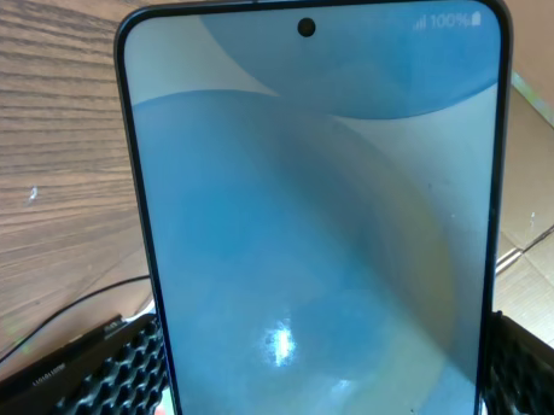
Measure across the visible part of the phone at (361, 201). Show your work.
Real span ≈ 7.0 cm
Edge pixels: (138, 205), (498, 200)
Span in pixels = √((498 - 138)² + (205 - 200)²) = 360 px
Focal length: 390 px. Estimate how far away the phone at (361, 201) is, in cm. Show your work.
Depth = focal length × real span / span in pixels = 390 × 7.0 / 360 = 7.6 cm
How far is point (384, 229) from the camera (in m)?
0.08
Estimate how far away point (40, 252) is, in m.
0.28
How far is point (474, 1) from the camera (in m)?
0.06
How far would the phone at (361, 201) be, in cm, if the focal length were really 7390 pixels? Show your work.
Depth = focal length × real span / span in pixels = 7390 × 7.0 / 360 = 143.7 cm
